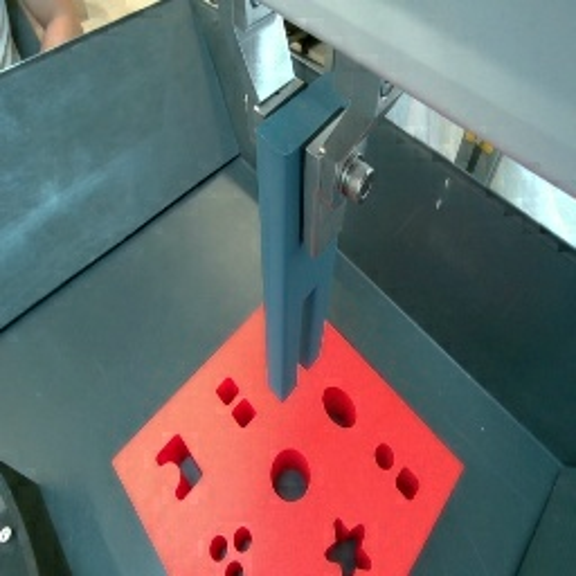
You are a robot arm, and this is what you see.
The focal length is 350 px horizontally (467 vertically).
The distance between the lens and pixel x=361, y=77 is 104 millimeters.
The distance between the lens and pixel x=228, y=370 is 367 millimeters.
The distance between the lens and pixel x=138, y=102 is 498 millimeters.
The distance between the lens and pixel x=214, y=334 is 445 millimeters.
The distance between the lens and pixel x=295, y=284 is 162 millimeters.
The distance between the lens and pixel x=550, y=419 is 366 millimeters.
